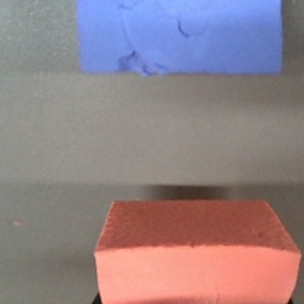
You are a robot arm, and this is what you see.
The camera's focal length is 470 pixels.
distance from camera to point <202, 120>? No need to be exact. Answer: ~21 cm
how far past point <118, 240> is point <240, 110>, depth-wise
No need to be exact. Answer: ~5 cm
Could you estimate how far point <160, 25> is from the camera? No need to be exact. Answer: ~14 cm
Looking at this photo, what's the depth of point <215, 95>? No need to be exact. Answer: ~20 cm
